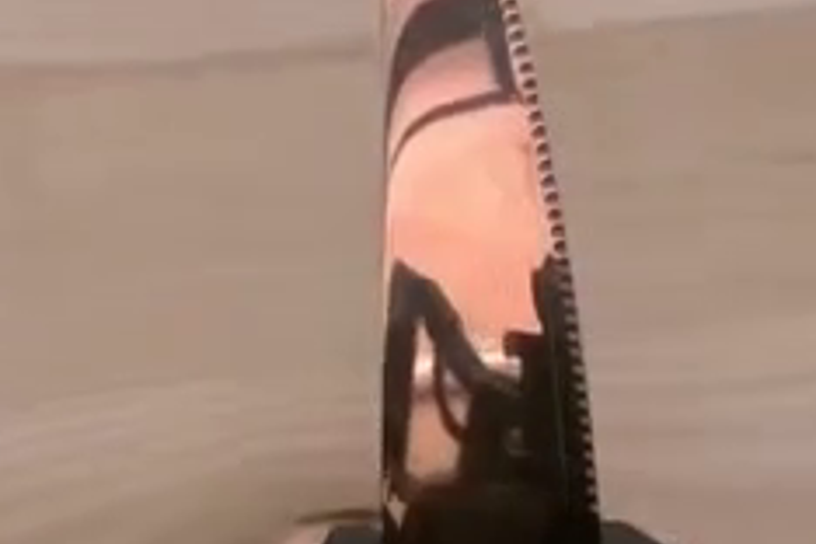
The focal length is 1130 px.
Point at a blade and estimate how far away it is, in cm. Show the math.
Position in the image: (489, 444)
Edges: (388, 198), (556, 198)
Apparent size = 556 - 388 = 168 px
True size ~ 1.4 cm
Distance from the camera = focal length * true size / apparent size = 1130 * 1.4 / 168 = 9.4 cm
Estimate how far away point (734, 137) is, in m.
0.169
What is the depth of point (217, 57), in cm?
17.0
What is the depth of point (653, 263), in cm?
16.7
